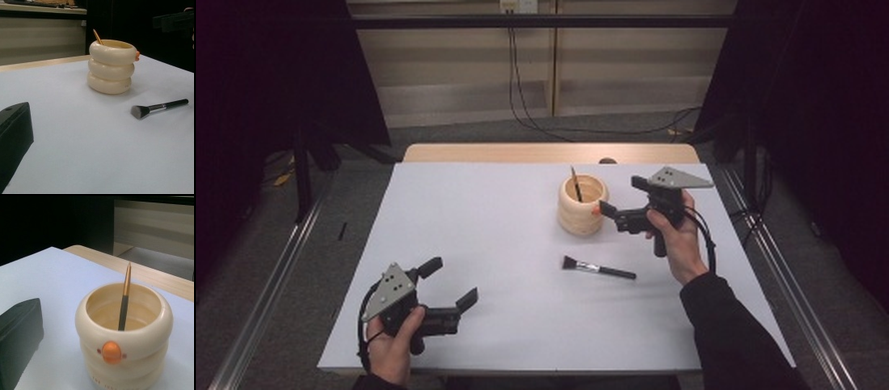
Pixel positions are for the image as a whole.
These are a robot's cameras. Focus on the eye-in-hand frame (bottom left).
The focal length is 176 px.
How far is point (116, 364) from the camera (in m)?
0.166
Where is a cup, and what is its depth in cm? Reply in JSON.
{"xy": [124, 336], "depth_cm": 14.9}
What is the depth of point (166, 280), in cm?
43.1
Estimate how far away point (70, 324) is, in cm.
29.9
